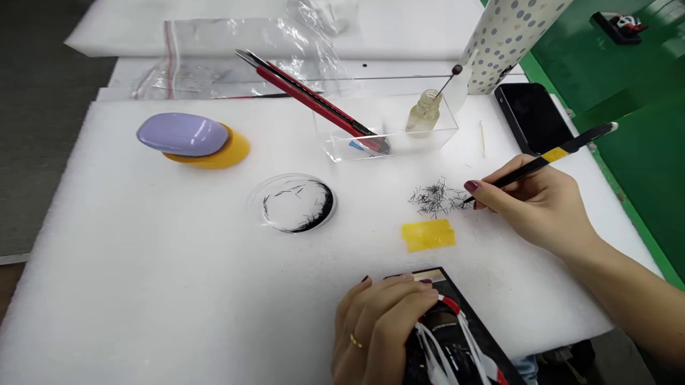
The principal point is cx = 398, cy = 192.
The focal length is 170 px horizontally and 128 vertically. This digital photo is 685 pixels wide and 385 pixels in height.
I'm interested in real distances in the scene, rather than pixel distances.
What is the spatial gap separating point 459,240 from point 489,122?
20.3cm

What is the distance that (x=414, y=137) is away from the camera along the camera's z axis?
0.183 m

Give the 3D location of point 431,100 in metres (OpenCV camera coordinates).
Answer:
(0.027, -0.101, 0.141)

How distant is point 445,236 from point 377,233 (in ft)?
0.230

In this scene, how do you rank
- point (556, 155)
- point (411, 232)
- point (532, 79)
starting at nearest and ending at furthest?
point (556, 155) < point (411, 232) < point (532, 79)

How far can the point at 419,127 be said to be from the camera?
6.24 inches

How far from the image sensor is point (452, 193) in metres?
0.191

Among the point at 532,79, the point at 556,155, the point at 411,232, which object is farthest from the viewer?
the point at 532,79

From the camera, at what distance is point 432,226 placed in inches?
7.00

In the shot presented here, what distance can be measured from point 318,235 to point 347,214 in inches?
1.45

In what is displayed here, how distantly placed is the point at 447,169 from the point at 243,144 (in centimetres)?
23.0

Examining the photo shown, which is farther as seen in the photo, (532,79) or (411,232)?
(532,79)

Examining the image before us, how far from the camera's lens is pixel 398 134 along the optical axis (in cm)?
18.0

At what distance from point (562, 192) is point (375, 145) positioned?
0.552 feet

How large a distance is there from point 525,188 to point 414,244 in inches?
4.90

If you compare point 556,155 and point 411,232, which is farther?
point 411,232

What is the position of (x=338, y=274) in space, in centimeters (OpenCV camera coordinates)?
(-5.4, 10.0, 15.6)

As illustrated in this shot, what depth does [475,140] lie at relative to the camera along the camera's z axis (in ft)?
0.706

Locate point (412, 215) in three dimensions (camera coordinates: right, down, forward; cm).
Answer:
(1.5, 3.2, 17.8)

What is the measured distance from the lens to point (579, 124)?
0.243 m

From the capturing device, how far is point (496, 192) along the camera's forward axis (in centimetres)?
14.3

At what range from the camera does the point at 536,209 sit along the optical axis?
0.127m
